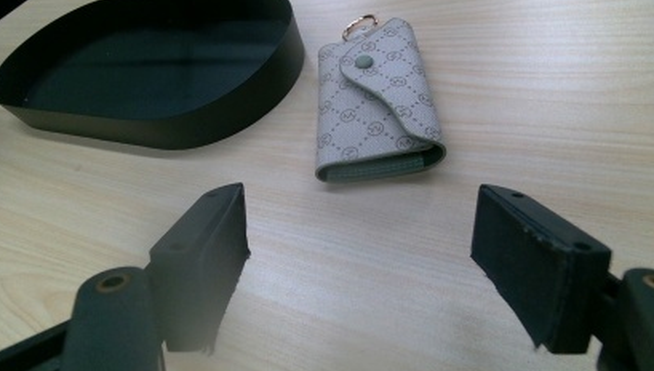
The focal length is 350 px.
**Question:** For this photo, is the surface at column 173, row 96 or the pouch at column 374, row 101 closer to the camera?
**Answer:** the pouch at column 374, row 101

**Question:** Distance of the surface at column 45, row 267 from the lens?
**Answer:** 0.203 m

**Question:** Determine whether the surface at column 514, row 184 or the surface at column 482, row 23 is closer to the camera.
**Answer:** the surface at column 514, row 184

